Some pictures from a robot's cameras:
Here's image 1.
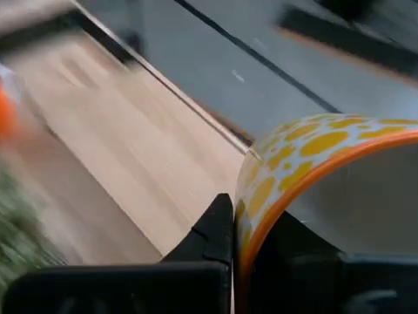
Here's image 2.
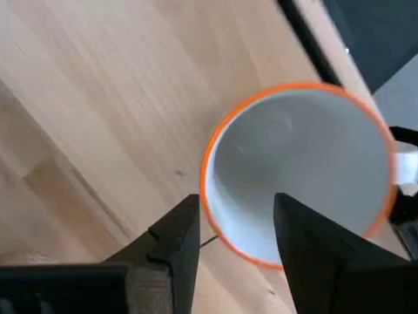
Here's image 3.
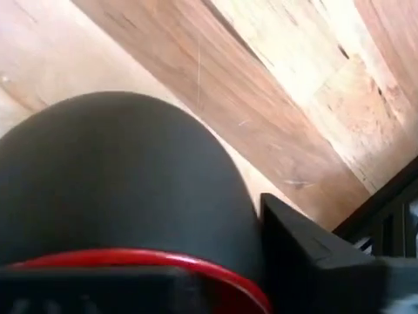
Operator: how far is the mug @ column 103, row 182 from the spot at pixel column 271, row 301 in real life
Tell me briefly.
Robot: Approximately 6 centimeters.
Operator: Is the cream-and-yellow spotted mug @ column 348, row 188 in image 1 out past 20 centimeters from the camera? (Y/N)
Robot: N
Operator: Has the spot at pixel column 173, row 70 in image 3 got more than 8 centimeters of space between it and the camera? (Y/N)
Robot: Y
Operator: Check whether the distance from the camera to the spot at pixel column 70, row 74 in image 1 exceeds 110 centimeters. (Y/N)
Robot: N
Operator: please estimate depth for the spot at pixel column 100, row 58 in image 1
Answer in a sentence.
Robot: I'd estimate 63 centimeters.
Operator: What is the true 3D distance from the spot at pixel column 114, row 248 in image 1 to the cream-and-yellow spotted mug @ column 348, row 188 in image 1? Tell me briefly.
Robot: Approximately 36 centimeters.
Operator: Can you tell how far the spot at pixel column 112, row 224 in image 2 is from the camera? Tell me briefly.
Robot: Approximately 29 centimeters.
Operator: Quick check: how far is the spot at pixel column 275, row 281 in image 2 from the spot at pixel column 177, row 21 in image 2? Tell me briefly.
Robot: Close to 27 centimeters.
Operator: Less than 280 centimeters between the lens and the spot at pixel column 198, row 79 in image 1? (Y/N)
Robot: Y
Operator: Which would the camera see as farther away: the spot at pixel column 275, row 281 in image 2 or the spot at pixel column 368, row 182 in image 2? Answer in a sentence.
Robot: The spot at pixel column 275, row 281 in image 2 is deeper.
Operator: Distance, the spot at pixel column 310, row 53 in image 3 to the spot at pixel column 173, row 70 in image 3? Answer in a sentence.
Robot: The distance is about 8 centimeters.
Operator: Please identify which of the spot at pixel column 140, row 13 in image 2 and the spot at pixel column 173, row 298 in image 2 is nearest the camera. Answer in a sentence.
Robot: The spot at pixel column 173, row 298 in image 2 is closer.
